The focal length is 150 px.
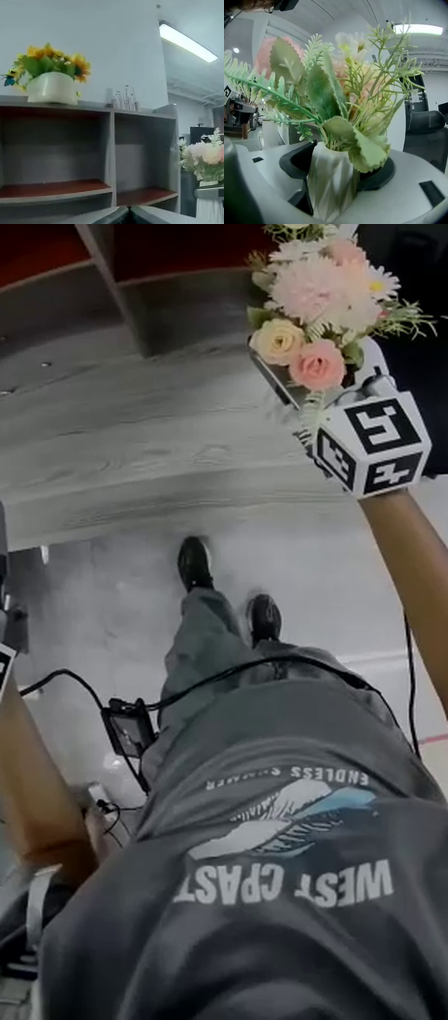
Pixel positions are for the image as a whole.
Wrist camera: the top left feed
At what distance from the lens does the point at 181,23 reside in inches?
72.35

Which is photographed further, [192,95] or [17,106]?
[192,95]

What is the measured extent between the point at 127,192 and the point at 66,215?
220 millimetres

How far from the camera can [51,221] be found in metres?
0.357

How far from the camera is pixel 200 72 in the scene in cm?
303.6

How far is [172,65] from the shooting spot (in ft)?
9.570

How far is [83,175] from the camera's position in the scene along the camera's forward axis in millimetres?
433

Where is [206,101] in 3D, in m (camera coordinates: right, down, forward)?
(3.030, -0.425, 4.166)

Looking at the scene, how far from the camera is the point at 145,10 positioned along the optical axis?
741mm

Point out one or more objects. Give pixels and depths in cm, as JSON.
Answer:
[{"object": "held flowers", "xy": [209, 158], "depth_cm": 27.0}]

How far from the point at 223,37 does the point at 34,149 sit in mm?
2869

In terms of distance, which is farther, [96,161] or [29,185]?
[96,161]

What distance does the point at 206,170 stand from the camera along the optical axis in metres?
0.291

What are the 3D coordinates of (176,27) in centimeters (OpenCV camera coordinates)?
(90.9, -127.2, 192.2)

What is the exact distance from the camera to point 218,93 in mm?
3822

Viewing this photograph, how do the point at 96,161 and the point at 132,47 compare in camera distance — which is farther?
the point at 132,47

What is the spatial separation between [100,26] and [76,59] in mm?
279

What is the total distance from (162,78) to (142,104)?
7.38 inches
